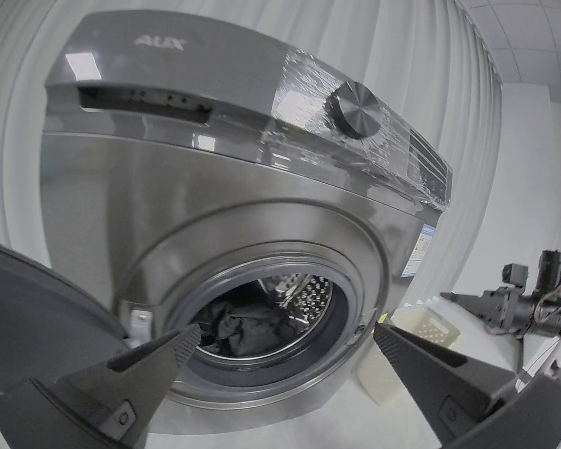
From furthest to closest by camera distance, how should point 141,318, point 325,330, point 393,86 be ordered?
point 393,86 > point 325,330 > point 141,318

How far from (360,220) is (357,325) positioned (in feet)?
0.788

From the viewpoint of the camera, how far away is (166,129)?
4.78 inches

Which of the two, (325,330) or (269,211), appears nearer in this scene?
(269,211)

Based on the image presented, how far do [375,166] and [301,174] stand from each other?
0.295 feet

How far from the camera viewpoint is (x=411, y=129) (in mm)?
211

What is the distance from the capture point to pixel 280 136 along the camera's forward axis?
151mm

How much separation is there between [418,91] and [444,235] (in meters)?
1.044

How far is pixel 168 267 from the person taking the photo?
0.547 ft

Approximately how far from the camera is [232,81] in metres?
0.121

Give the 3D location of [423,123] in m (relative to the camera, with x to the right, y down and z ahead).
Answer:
(0.703, -0.509, 0.712)

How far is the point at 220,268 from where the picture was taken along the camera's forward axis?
18.7cm

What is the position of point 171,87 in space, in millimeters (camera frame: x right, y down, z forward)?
(-79, -100, 105)

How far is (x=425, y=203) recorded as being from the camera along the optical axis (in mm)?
256

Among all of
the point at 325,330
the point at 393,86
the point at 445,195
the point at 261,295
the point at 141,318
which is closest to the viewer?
the point at 141,318

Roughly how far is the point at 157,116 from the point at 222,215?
0.100m

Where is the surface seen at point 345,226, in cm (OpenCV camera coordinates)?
(8.0, 0.2, 22.1)

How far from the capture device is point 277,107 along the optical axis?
0.452 ft

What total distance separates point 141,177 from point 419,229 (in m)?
0.387

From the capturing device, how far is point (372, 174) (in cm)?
19.8

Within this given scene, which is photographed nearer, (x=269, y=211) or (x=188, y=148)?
(x=188, y=148)

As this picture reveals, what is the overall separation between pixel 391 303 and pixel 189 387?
1.376ft

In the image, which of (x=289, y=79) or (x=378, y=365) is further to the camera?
(x=378, y=365)
